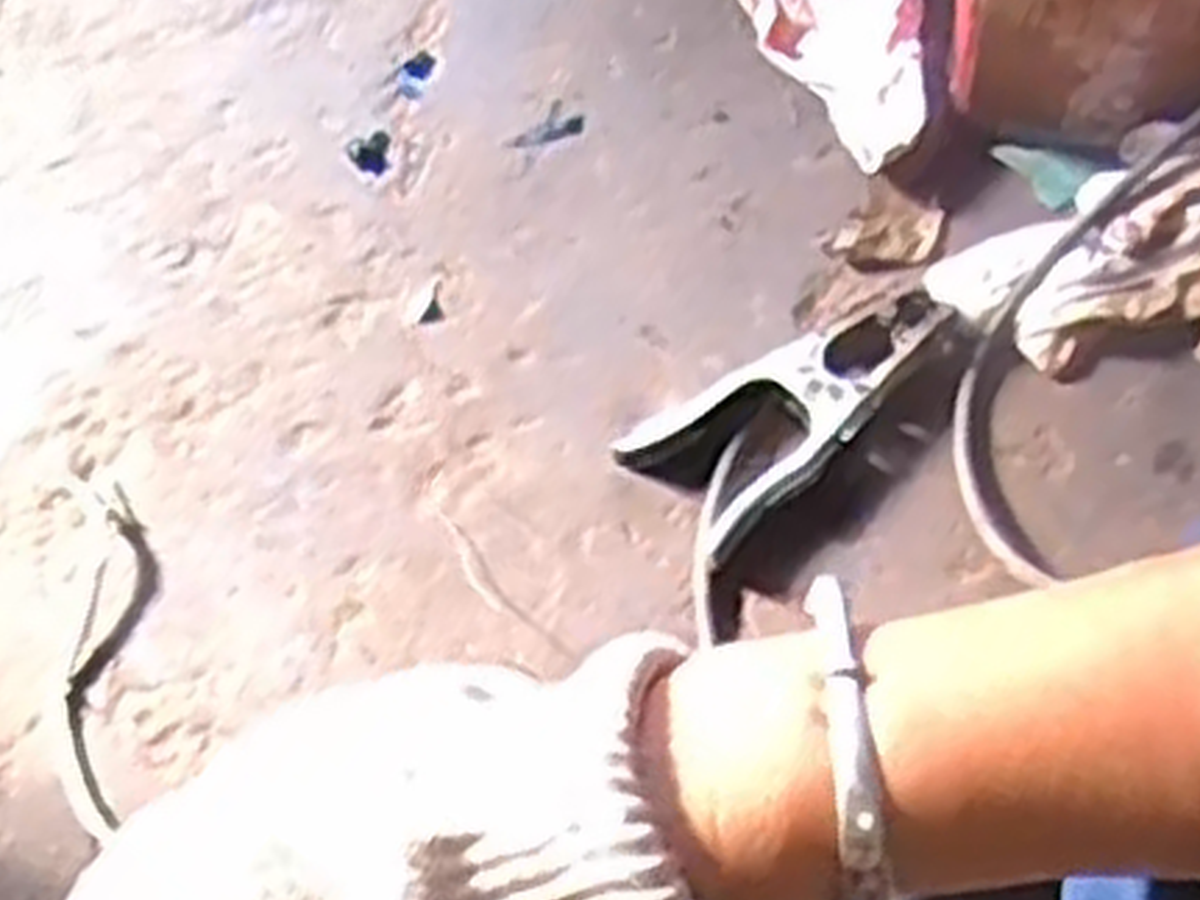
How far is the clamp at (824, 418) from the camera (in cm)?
91.3
